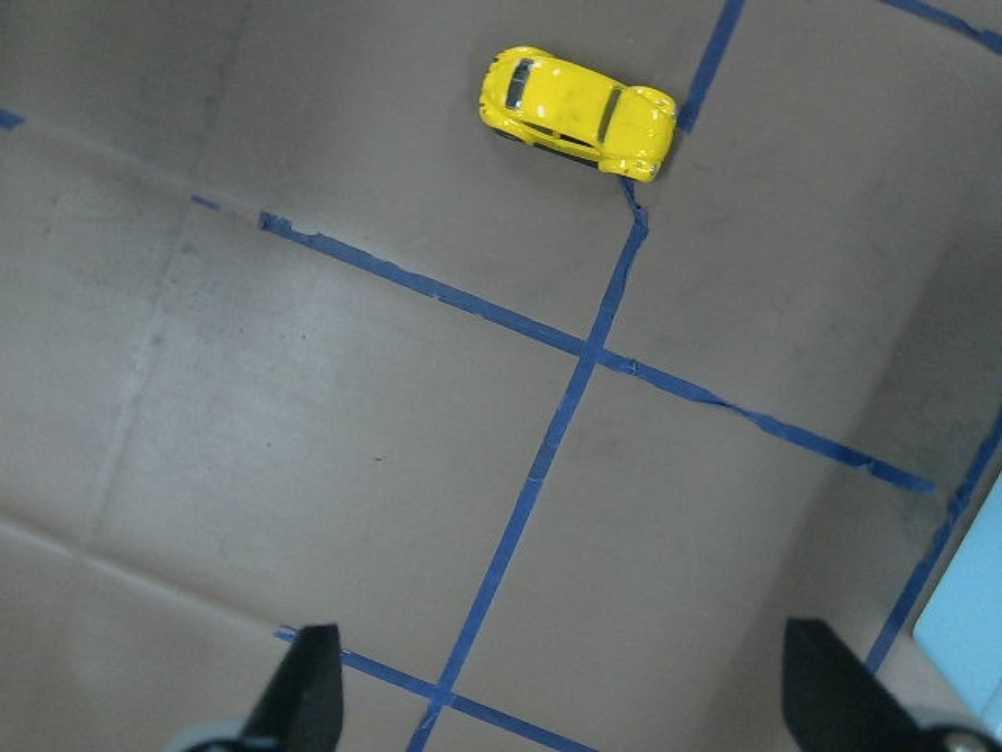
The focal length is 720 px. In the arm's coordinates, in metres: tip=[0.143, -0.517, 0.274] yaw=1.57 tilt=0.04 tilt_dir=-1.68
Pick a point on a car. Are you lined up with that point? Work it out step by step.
Car: pixel (548, 102)
Spot straight below the gripper: (545, 431)
Offset right in the image ≈ 0.004 m
Offset up in the image ≈ 0.181 m
Image right, in the arm's axes = (cos(yaw), sin(yaw)) = (cos(1.57), sin(1.57)) = (0.001, 1.000)
Image up, in the arm's axes = (-sin(yaw), cos(yaw)) = (-1.000, 0.001)
Move = offset right × image right + offset up × image up = 0.004 × (0.001, 1.000) + 0.181 × (-1.000, 0.001) = (-0.181, 0.004) m
Goal = tip + move = (0.143, -0.517) + (-0.181, 0.004) = (-0.038, -0.513) m
Distance to move = √((-0.181)² + 0.004²) = 0.181 m
Lined up (within 0.02 m)? 0.181 ≥ 0.02, so no
